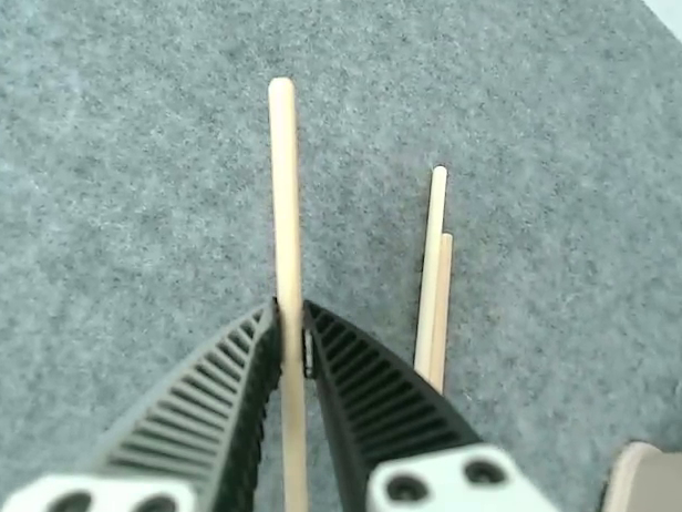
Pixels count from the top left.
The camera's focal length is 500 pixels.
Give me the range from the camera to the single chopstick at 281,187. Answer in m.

0.125 metres

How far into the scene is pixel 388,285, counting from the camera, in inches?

7.3 inches

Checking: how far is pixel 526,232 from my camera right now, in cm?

21.3 centimetres

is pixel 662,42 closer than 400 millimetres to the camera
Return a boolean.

true

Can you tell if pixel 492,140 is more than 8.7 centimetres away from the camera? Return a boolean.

true

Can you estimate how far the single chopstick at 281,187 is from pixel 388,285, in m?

0.073 metres

